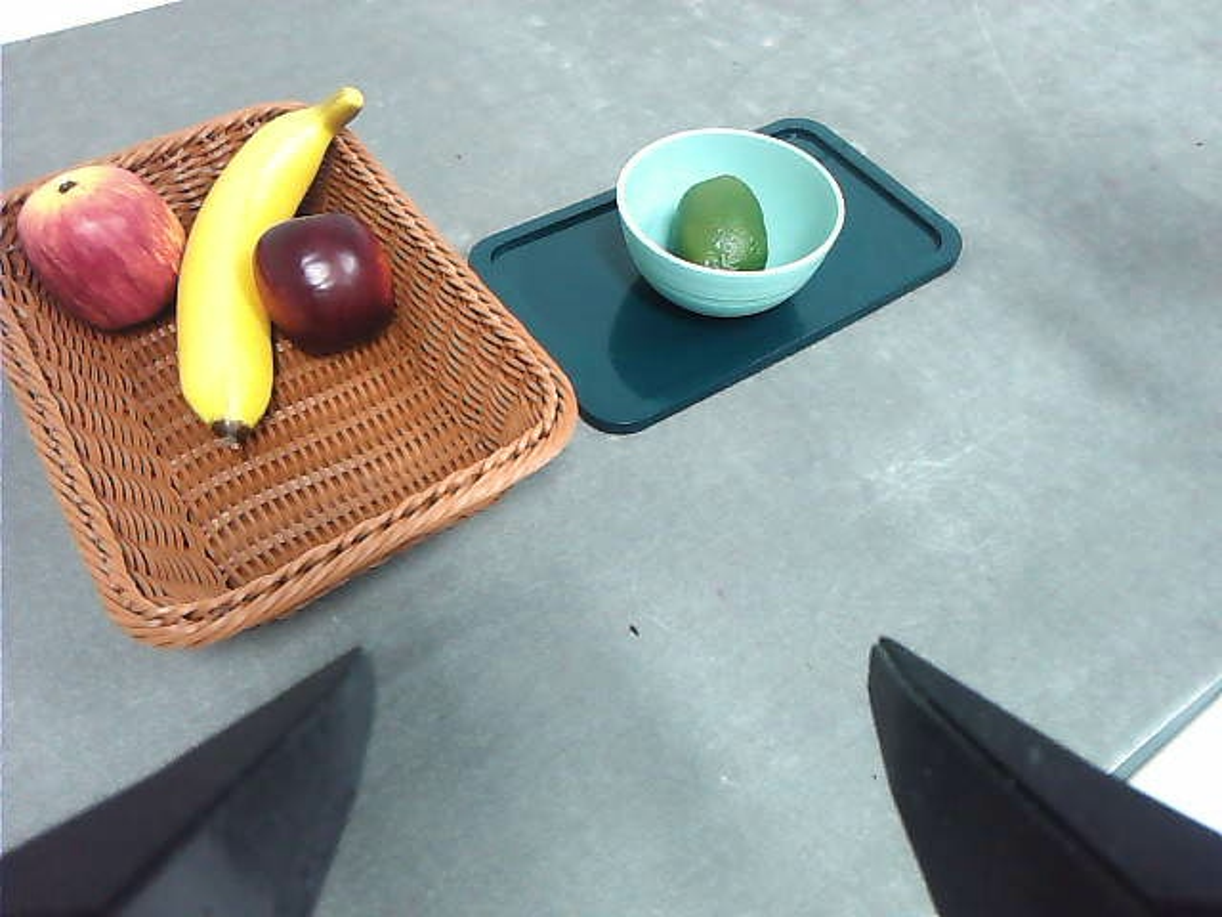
Q: Tell me how wide the dark maroon fruit is. [inches] Format: JSON
A: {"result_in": 2.4}
Q: Tell me how wide the avocado is. [inches] Format: JSON
A: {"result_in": 1.9}
Q: What is the depth value of the red apple? [inches] Format: JSON
A: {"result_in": 15.9}
